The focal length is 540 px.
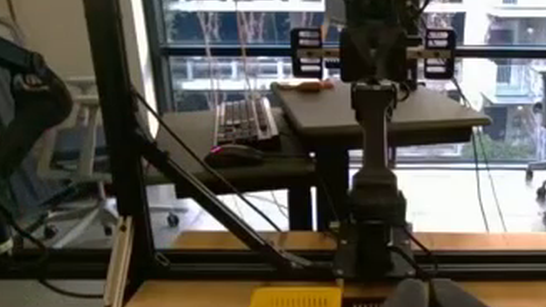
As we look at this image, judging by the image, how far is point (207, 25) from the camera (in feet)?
12.309

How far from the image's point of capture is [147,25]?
374.8 cm

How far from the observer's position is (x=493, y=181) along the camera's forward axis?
3.370 meters

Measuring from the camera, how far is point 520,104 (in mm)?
3395

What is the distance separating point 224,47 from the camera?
3.760 m

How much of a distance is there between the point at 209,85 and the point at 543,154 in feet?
7.544

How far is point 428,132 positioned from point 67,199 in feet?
7.191

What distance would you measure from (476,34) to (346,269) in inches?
117.88

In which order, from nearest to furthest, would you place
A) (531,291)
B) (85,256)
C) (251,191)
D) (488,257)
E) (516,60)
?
(531,291)
(488,257)
(85,256)
(251,191)
(516,60)

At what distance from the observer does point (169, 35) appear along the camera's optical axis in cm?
380.2

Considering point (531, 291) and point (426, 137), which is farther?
point (426, 137)

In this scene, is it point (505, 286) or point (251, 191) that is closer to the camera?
point (505, 286)

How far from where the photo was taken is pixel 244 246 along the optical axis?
3.050 ft

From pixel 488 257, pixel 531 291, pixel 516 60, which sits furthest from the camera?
pixel 516 60

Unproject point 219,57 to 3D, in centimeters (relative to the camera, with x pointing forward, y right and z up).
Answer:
(377.7, -32.6, 62.5)

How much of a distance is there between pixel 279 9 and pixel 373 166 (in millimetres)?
3015

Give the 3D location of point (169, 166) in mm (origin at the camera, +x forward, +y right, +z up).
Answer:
(818, -142, -20)

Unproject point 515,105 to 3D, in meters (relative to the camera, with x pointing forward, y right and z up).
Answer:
(3.404, 1.601, 0.329)

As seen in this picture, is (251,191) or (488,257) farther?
(251,191)

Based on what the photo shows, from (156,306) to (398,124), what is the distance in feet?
2.144

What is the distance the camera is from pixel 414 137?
47.10 inches

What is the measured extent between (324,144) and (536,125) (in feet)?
9.083

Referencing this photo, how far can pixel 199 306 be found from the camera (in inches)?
31.10
